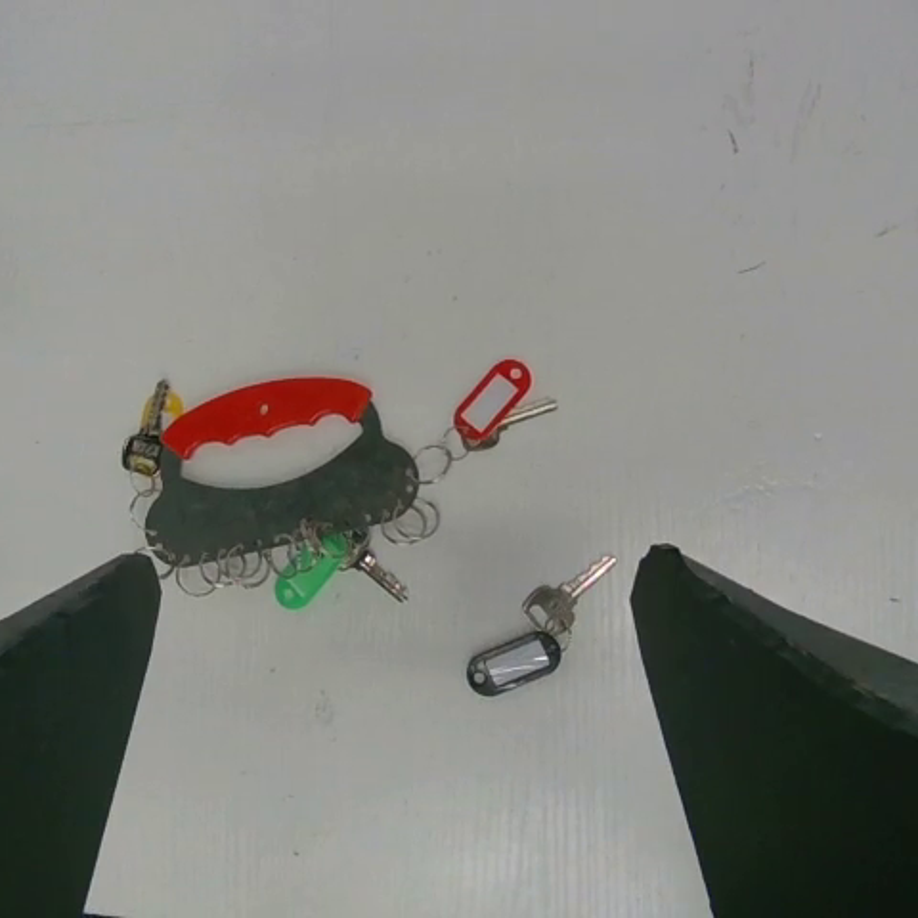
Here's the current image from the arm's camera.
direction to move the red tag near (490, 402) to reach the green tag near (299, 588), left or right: left
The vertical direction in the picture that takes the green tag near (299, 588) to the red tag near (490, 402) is up.
